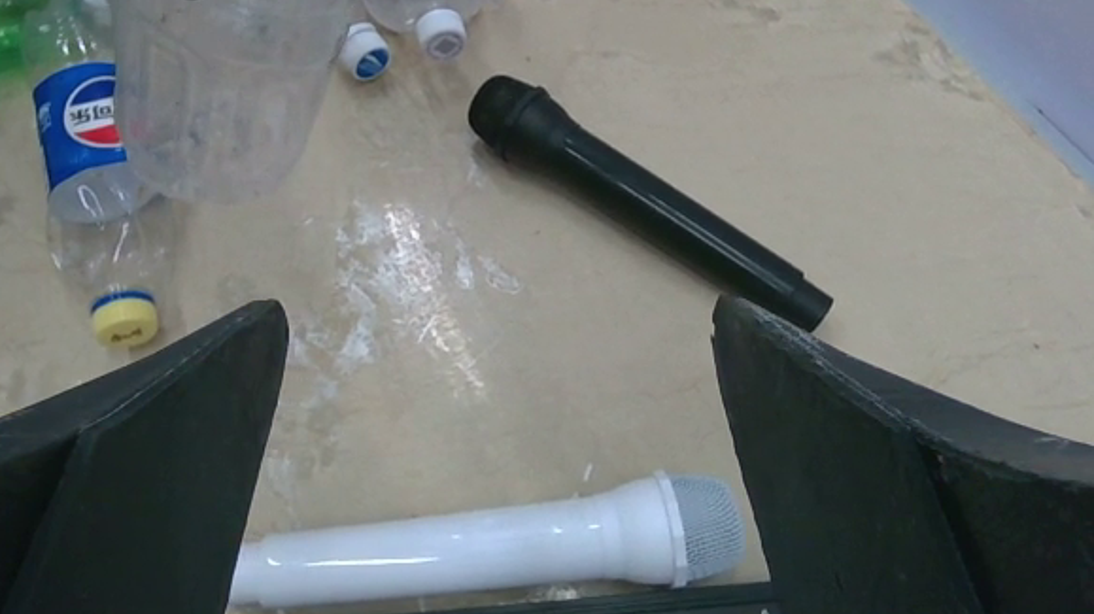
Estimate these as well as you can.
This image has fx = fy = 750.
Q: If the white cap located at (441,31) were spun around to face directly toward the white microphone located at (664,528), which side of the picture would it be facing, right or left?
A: right
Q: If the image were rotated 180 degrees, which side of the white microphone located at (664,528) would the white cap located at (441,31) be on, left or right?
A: right
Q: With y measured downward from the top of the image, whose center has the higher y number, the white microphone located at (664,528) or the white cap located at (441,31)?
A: the white microphone
